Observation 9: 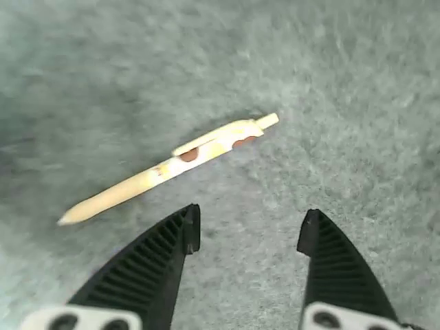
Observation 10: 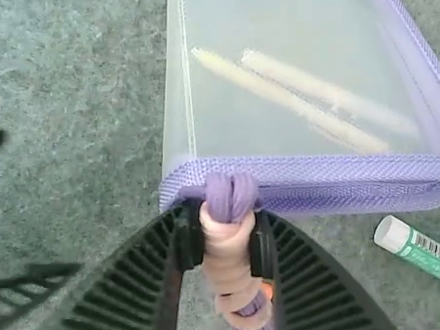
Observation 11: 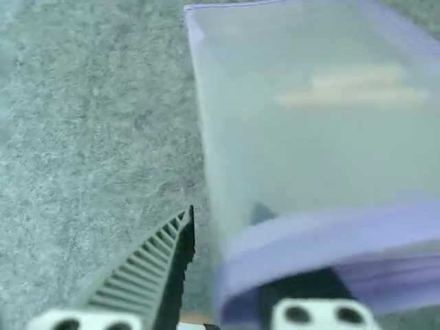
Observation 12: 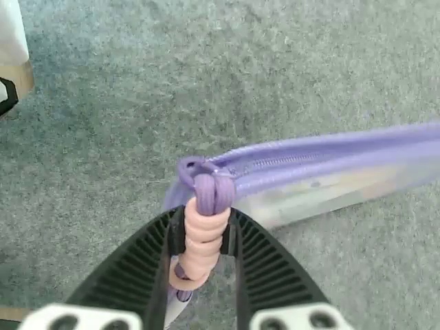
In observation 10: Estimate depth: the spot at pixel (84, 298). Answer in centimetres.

9.3 centimeters

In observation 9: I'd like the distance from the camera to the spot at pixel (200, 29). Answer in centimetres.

15.8 centimeters

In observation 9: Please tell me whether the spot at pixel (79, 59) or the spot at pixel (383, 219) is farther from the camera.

the spot at pixel (383, 219)

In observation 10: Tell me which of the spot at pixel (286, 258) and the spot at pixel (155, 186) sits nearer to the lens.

the spot at pixel (286, 258)

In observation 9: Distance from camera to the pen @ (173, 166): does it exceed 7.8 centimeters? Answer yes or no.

yes

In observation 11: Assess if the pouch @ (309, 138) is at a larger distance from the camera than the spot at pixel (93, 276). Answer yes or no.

no

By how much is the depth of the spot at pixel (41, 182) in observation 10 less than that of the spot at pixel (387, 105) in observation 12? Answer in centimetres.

6.1 centimeters

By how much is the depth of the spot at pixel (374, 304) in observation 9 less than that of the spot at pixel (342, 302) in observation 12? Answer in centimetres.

21.5 centimeters

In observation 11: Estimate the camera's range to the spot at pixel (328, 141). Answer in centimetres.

19.1 centimeters

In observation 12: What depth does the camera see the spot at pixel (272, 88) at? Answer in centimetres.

28.6 centimeters

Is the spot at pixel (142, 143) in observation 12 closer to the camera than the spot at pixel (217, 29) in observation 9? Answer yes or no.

no

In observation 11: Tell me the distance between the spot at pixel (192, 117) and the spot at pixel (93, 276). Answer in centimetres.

14.3 centimeters

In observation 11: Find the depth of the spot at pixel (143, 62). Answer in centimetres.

23.9 centimeters

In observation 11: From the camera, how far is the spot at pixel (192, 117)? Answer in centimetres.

23.7 centimeters

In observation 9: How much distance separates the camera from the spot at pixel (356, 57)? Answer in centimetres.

16.4 centimeters

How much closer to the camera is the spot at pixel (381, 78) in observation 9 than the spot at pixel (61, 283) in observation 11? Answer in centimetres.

6.9 centimeters

